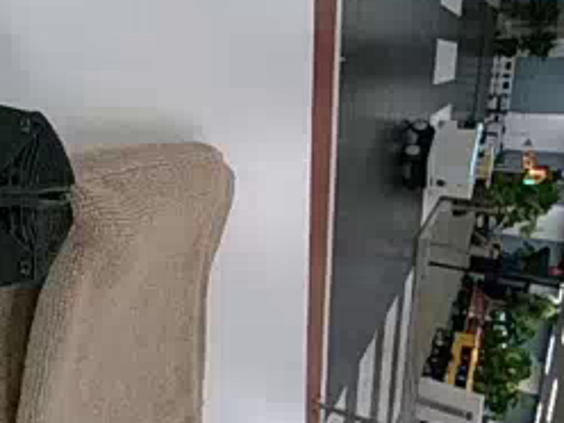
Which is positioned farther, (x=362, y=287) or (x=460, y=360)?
(x=460, y=360)

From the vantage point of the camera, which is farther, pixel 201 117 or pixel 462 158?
pixel 462 158

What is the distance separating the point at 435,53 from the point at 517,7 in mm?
8239

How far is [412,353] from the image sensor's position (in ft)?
23.376

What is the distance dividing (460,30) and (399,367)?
510.2 cm

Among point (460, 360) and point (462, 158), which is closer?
point (462, 158)

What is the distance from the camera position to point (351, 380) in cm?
440.7

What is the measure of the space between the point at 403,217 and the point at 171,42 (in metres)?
5.425

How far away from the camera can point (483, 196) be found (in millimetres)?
8447

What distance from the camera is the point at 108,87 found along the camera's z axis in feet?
0.887

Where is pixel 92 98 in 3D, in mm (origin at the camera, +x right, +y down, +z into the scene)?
(-105, -62, 262)

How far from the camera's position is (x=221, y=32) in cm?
36.0

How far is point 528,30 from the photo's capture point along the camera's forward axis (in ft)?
41.484

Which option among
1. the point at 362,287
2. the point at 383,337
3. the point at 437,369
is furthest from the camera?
the point at 437,369

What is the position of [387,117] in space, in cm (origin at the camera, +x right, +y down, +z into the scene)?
(91.7, -83.6, 441.6)

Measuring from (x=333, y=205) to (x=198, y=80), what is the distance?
10.111 ft

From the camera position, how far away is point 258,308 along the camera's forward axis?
485mm

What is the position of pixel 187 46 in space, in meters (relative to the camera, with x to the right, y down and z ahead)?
(-0.065, -0.113, 0.328)

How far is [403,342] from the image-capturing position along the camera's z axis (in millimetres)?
6431

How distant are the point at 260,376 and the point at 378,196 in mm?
4081

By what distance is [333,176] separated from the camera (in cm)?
331.3

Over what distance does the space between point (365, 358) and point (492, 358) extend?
605.8 cm

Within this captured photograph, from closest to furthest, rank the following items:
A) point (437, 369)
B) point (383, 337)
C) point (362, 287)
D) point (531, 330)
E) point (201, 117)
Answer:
point (201, 117)
point (362, 287)
point (383, 337)
point (437, 369)
point (531, 330)
